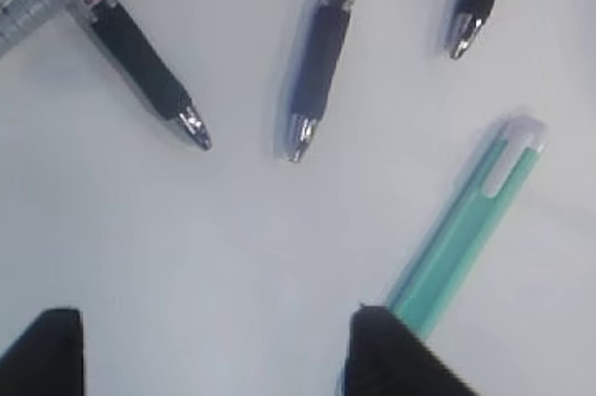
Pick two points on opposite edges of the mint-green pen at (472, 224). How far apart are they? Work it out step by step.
Physical size: about 1.8 cm
Opposite edges: (447, 208), (490, 236)
Apparent size = sqrt((490 - 447)^2 + (236 - 208)^2) = 51 px
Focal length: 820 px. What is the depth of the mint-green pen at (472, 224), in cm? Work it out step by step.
Distance = focal length * physical size / apparent size = 820 * 1.8 / 51 = 28.9 cm
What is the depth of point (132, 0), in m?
0.258
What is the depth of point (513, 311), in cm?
32.1
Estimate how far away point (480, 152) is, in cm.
31.1
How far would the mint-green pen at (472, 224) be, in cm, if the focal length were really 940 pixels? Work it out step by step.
Distance = focal length * physical size / apparent size = 940 * 1.8 / 51 = 33.2 cm
